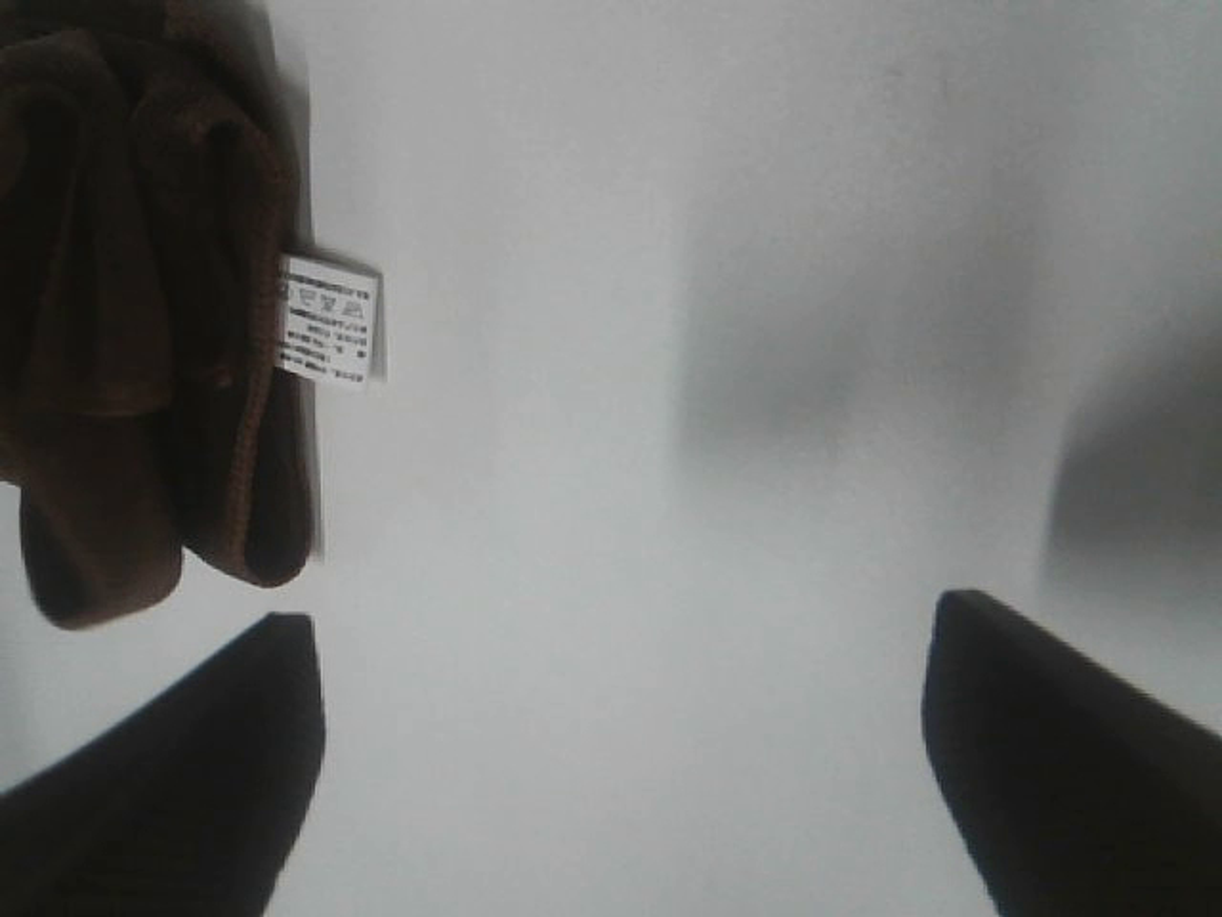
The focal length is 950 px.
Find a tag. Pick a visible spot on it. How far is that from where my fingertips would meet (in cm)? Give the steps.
Where the fingertips would meet: at (613, 674), depth ≈ 12.0 cm
Tag: at (327, 319), depth ≈ 20.3 cm
Forward = object depth - fingertip depth = 20.3 - 12.0 = 8.3 cm
Right of the fingertips ≈ -6.0 cm
Down from the fingertips ≈ -5.4 cm
Total distance = sqrt(forward^2 + right^2 + down^2) = sqrt(8.3^2 + (-6.0)^2 + (-5.4)^2) = 11.6 cm
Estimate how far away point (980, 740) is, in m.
0.105
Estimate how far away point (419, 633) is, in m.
0.222
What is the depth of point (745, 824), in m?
0.188
